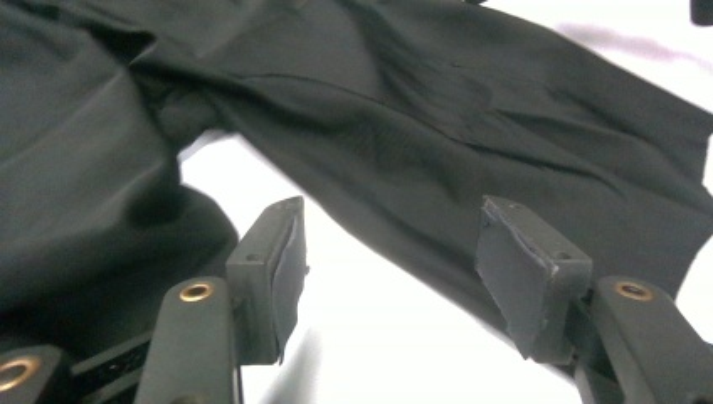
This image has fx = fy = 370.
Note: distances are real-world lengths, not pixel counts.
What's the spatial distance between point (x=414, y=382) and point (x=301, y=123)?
Roughly 108 millimeters
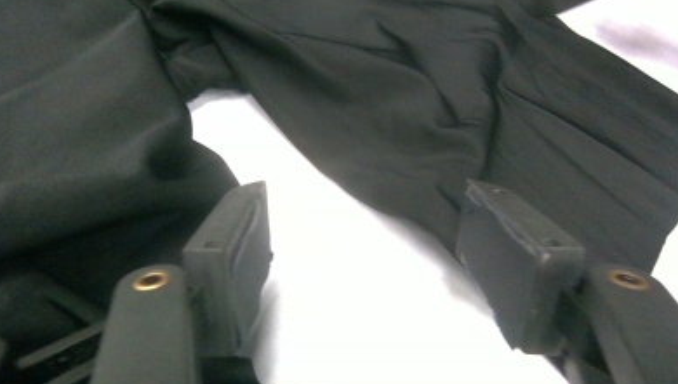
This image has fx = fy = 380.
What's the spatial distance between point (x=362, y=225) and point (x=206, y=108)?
Roughly 76 millimeters
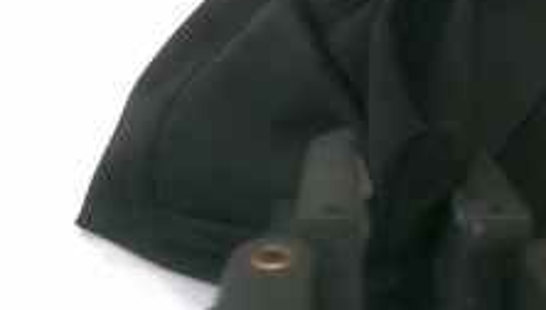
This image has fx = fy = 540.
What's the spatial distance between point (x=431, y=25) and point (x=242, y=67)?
Roughly 57 millimeters
